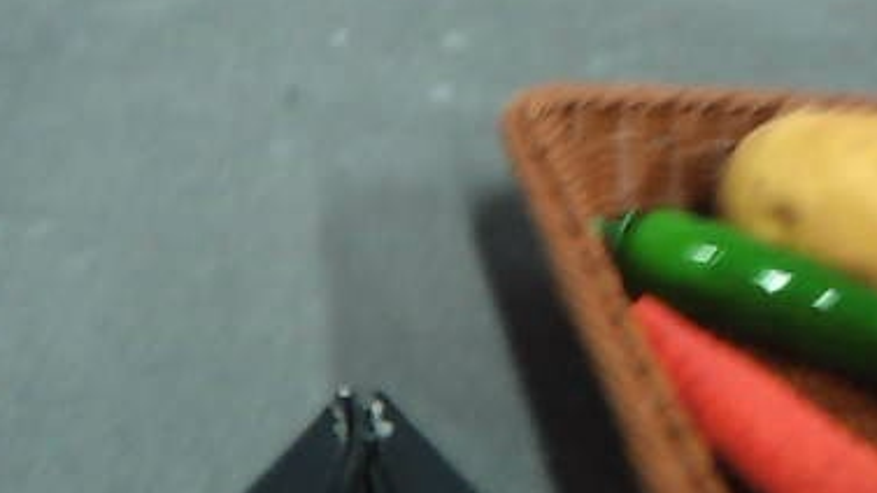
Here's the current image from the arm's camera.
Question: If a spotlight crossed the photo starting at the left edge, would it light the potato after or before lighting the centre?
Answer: after

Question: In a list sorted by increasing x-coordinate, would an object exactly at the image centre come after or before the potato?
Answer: before

